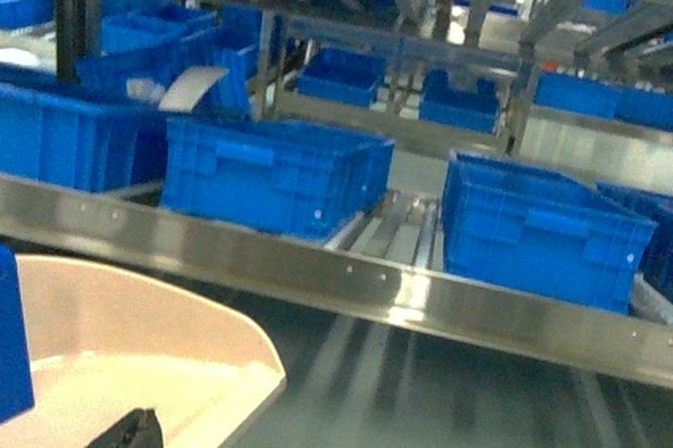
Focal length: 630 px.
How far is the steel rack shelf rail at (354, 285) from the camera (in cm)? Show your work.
Physical size ~ 9.3 cm
Opposite edges: (348, 313), (361, 258)
Size in pixels = sqrt((361 - 348)**2 + (313 - 258)**2) = 57 px
Depth = focal length * physical size / size in pixels = 630 * 9.3 / 57 = 102.8 cm
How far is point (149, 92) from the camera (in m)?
1.507
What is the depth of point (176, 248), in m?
1.055
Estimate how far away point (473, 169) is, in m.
1.404
